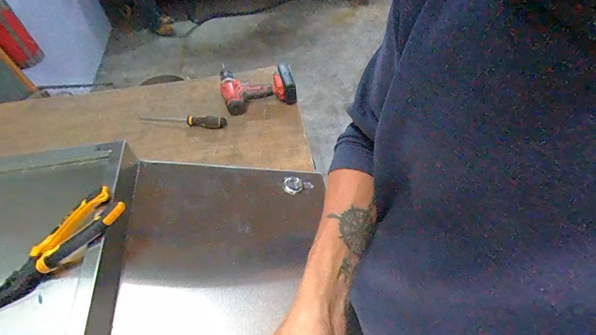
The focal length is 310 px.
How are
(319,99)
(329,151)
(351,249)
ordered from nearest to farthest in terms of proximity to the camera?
(351,249) → (329,151) → (319,99)

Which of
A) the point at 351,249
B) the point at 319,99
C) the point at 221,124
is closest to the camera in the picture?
the point at 351,249

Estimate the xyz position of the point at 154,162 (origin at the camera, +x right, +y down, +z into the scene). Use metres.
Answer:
(-0.238, -0.009, 0.506)

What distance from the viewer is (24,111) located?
882 millimetres

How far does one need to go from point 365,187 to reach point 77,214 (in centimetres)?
35.3

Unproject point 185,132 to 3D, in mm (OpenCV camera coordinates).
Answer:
(-304, -93, 823)

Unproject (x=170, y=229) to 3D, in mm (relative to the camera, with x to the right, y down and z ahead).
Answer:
(-190, 93, 455)

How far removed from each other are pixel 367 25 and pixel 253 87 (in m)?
1.924

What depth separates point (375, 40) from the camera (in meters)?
2.340

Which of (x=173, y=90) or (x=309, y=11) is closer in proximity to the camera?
(x=173, y=90)

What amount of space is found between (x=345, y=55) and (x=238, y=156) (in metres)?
1.794

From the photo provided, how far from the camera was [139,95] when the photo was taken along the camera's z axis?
2.821 ft

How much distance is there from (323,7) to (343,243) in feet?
8.933

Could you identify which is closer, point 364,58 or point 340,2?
point 364,58

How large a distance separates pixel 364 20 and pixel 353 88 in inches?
31.71

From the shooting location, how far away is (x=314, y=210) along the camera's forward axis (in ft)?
1.836

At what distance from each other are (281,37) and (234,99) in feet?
5.883

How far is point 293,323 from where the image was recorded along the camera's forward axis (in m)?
0.261

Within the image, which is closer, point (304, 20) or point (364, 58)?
point (364, 58)

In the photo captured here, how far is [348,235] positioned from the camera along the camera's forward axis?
0.330 m

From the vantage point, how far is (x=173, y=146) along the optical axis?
31.12 inches

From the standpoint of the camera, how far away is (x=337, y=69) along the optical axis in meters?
2.163

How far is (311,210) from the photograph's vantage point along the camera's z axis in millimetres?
559
